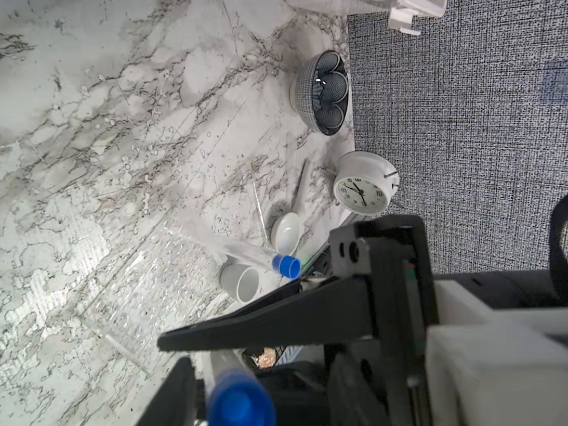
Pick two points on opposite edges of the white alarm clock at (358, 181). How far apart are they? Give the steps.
True size ≈ 10.1 cm
Edges: (337, 176), (395, 190)
Size in the image = √((395 − 337)² + (190 − 176)²) = 60 px
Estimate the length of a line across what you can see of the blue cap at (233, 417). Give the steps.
True size ≈ 1.5 cm
Edges: (207, 417), (275, 417)
Size in the image = 275 − 207 = 68 px
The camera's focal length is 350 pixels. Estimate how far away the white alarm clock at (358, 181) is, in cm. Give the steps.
Distance = focal length × true size ÷ size in the image = 350 × 10.1 ÷ 60 = 58.9 cm
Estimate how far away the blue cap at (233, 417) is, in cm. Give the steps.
Distance = focal length × true size ÷ size in the image = 350 × 1.5 ÷ 68 = 7.7 cm
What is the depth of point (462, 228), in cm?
74.6
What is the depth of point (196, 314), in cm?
41.9
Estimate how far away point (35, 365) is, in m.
0.279
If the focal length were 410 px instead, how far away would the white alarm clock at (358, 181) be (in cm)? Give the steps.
Distance = focal length × true size ÷ size in the image = 410 × 10.1 ÷ 60 = 69.0 cm
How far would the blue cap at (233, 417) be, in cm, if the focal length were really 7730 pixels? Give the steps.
Distance = focal length × true size ÷ size in the image = 7730 × 1.5 ÷ 68 = 170.5 cm
